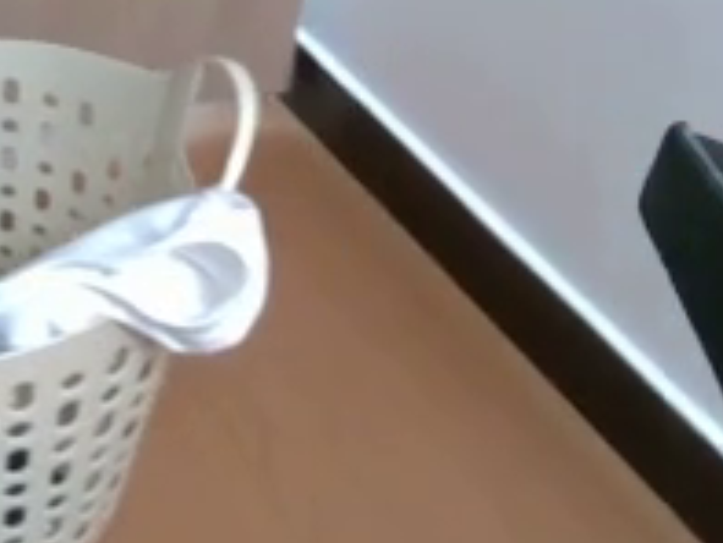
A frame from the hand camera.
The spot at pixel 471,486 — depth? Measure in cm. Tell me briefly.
The spot at pixel 471,486 lies at roughly 109.4 centimeters from the camera.
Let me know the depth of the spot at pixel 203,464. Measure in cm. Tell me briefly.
The spot at pixel 203,464 has a depth from the camera of 105.2 centimeters.
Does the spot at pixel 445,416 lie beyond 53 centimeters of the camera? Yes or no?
yes
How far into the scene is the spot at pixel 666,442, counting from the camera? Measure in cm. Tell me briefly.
Looking through the camera, the spot at pixel 666,442 is about 110.4 centimeters away.
